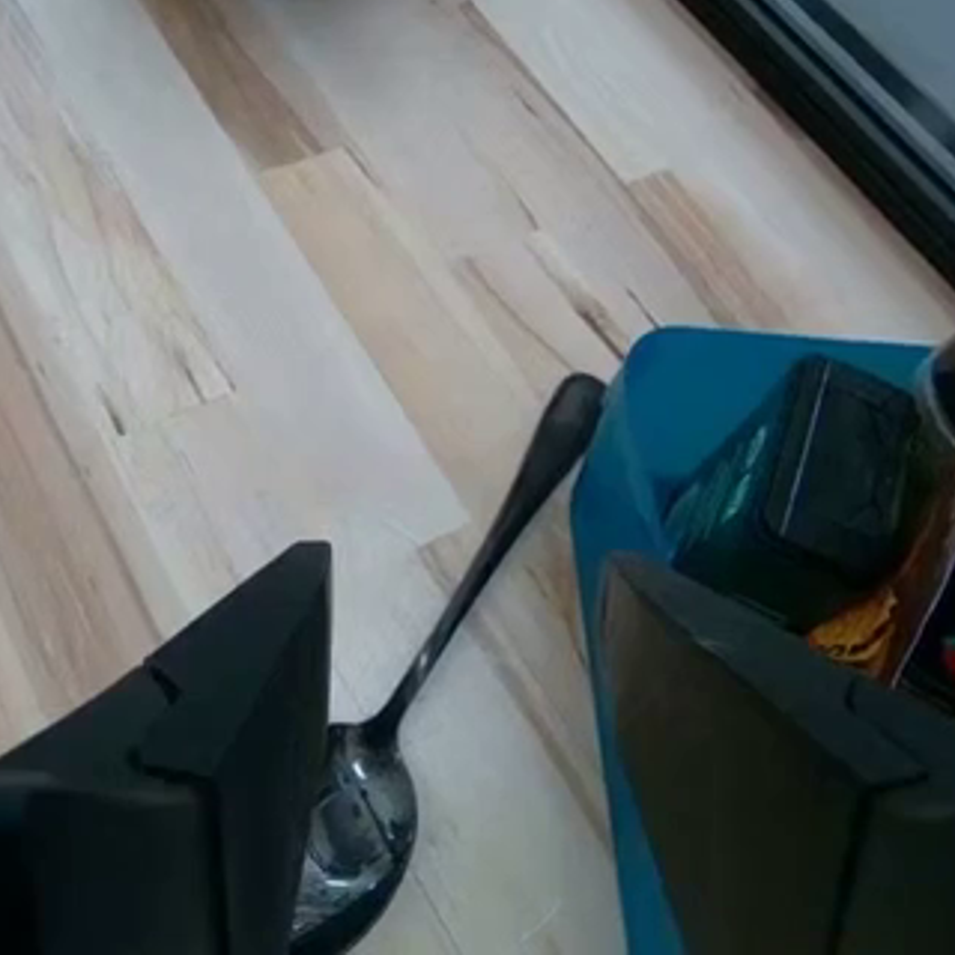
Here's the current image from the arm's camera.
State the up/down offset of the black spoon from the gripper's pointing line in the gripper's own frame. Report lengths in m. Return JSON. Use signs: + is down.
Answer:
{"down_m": 0.114}
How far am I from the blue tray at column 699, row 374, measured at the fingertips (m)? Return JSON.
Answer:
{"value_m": 0.178}
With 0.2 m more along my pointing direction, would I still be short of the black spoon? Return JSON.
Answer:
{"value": false}
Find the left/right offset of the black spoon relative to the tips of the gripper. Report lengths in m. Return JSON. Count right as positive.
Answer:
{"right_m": -0.015}
